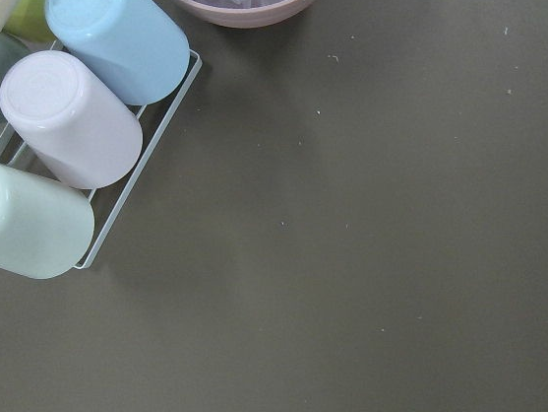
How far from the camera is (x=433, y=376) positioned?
1.360 ft

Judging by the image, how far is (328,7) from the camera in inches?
17.26

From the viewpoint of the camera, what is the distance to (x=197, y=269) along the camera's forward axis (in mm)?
424

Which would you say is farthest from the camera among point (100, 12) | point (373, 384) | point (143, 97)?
point (373, 384)

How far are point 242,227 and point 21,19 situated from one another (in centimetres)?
23.5

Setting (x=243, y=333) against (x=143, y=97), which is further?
(x=243, y=333)

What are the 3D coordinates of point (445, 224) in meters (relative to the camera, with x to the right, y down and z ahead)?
(0.158, 0.017, 0.423)

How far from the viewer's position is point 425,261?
421 mm

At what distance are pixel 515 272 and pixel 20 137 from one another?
0.48 meters

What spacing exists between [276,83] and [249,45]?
4.5 centimetres

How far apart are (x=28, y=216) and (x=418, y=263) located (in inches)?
12.62

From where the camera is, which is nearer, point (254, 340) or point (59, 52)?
point (59, 52)

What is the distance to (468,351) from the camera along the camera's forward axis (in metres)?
0.41

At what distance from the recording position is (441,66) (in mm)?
433

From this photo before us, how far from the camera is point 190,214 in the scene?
428mm

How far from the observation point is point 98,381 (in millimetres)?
419

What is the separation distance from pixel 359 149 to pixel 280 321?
17.6 cm

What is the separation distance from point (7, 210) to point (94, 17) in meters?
0.13

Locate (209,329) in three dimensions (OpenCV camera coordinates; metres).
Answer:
(-0.060, 0.114, 0.420)

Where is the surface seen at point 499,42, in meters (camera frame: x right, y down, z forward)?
(0.213, -0.154, 0.433)

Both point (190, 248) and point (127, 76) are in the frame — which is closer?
point (127, 76)

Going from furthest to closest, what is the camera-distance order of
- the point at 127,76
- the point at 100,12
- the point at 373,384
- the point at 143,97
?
1. the point at 373,384
2. the point at 143,97
3. the point at 127,76
4. the point at 100,12

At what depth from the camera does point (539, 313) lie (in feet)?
1.36
